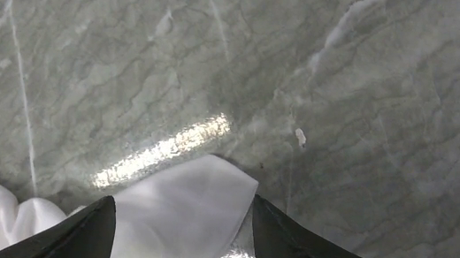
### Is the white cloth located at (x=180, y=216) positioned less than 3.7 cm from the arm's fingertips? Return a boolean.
True

